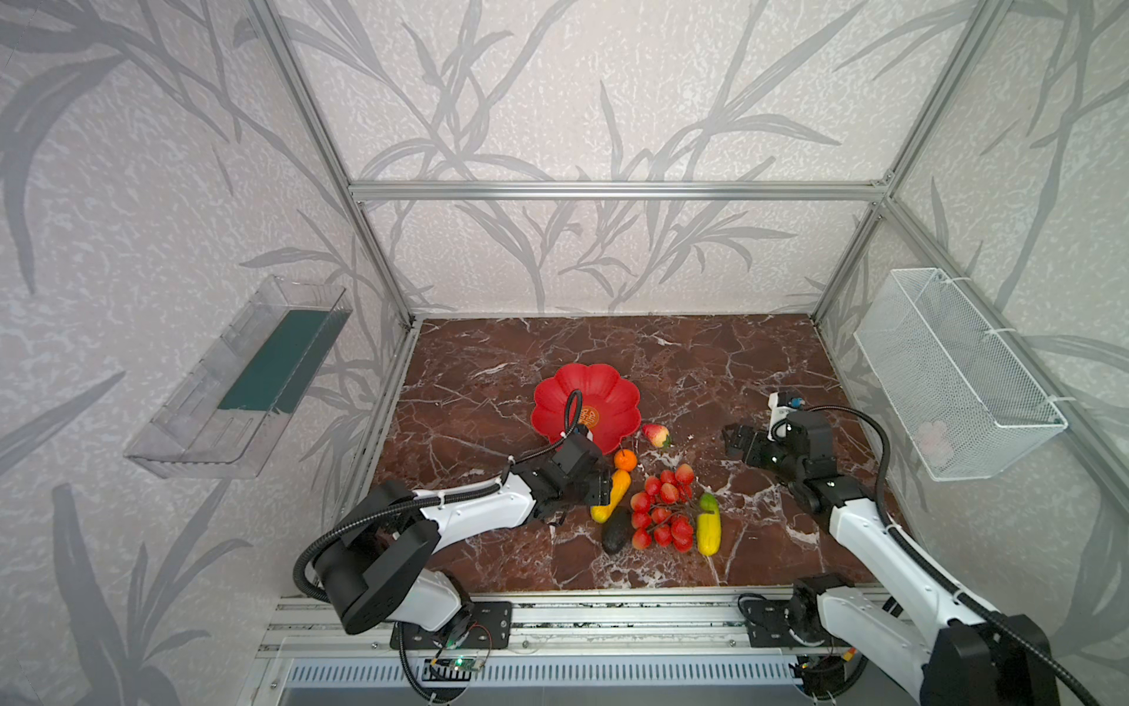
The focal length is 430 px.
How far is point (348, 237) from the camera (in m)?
1.001
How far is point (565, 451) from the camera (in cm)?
69.3
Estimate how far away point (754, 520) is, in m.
0.875
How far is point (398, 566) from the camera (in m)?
0.427
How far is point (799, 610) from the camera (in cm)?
66.8
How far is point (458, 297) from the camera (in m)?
1.231
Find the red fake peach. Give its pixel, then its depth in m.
(659, 435), 0.949 m
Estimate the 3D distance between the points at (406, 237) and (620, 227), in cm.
53.2
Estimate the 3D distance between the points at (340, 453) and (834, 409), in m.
1.158
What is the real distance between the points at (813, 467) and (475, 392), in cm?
76.2
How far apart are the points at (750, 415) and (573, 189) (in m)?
0.668
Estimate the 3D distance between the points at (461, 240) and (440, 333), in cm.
27.7
